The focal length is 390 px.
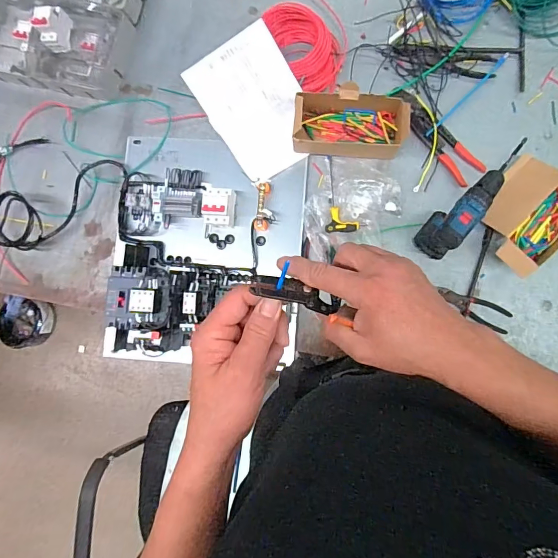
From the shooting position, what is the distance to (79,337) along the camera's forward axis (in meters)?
1.577

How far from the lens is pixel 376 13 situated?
868 millimetres

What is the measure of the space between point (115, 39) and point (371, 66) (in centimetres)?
59.0

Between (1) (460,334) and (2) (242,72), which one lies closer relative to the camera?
(1) (460,334)

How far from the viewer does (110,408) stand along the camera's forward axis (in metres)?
1.606

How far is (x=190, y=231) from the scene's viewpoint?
2.997ft

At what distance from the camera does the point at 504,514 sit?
296 millimetres

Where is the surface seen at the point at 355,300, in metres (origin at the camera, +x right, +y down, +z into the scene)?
(0.062, 0.016, 0.314)

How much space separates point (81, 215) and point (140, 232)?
16.0 centimetres

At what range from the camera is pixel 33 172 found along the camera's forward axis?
0.956m

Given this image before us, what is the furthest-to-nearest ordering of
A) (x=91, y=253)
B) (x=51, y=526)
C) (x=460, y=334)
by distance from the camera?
(x=51, y=526) > (x=91, y=253) > (x=460, y=334)

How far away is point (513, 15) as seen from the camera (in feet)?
2.597

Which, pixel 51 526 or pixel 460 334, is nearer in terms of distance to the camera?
pixel 460 334

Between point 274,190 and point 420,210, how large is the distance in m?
0.326

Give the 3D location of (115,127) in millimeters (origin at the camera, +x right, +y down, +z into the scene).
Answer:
(-383, -363, 958)

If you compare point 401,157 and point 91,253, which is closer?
point 401,157

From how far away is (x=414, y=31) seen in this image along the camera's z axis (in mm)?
818

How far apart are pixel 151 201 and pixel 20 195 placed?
0.998ft

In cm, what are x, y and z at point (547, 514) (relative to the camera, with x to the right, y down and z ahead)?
(19.3, 16.8, 27.8)

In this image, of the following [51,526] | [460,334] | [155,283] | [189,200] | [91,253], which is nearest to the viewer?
[460,334]

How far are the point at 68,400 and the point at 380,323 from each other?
158.9 centimetres

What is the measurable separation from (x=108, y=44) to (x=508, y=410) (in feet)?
3.436

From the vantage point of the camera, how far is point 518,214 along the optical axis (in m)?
0.809
